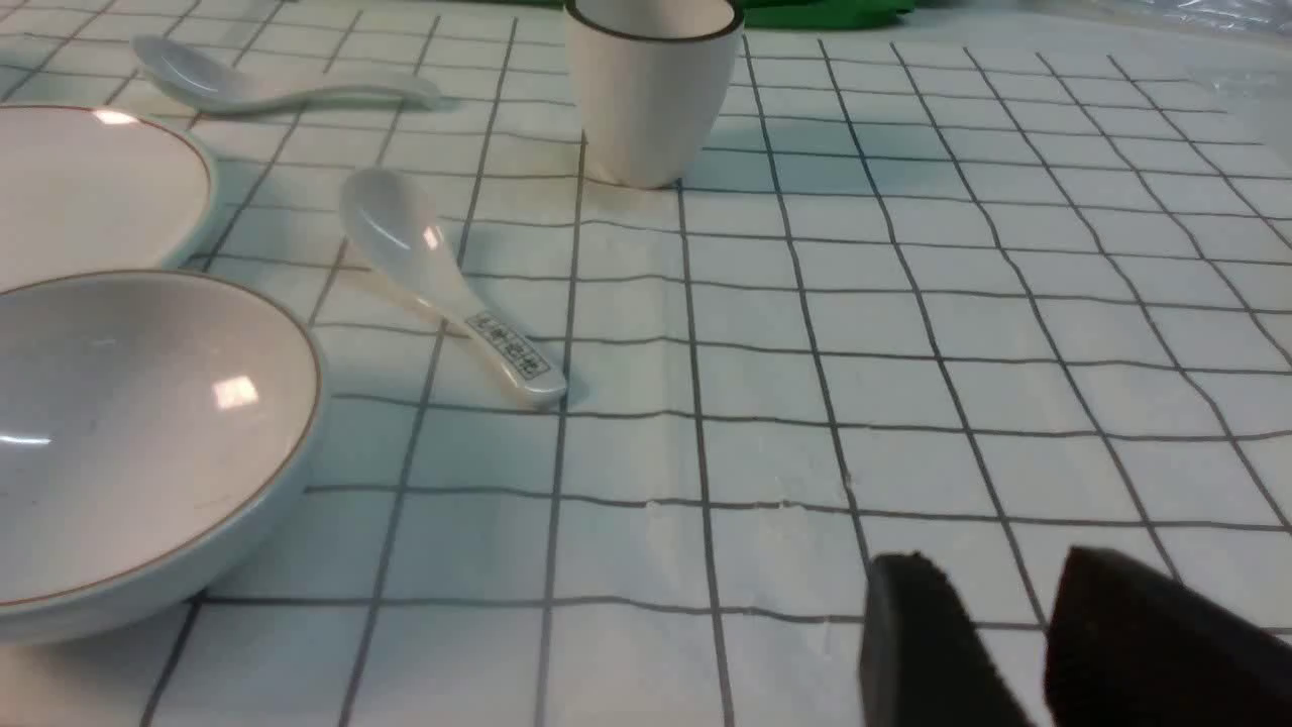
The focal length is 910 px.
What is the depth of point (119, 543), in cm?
26.0
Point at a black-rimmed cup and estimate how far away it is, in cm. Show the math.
Pixel: (650, 91)
Edges: (574, 94), (726, 94)
Size in the image = 726 − 574 = 152 px
Actual size ≈ 6.6 cm
Distance = focal length × actual size / size in the image = 910 × 6.6 / 152 = 39.5 cm
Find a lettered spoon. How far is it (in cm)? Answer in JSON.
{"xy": [443, 283], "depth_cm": 34.9}
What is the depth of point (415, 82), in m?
0.485
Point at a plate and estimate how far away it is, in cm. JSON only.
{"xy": [91, 181], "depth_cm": 38.7}
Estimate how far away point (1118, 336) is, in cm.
36.3
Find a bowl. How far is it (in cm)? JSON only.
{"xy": [130, 433], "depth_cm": 29.0}
